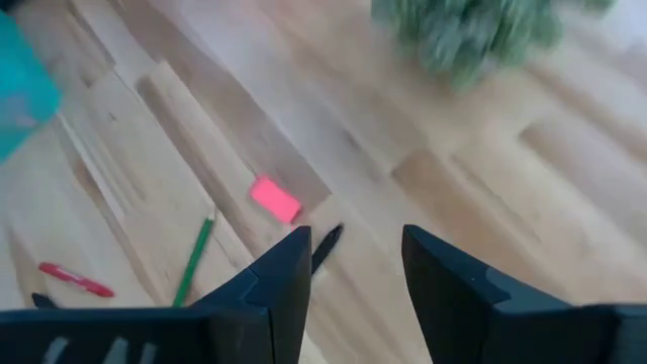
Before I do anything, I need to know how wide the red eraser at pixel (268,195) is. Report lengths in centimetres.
Around 2.1 cm across.
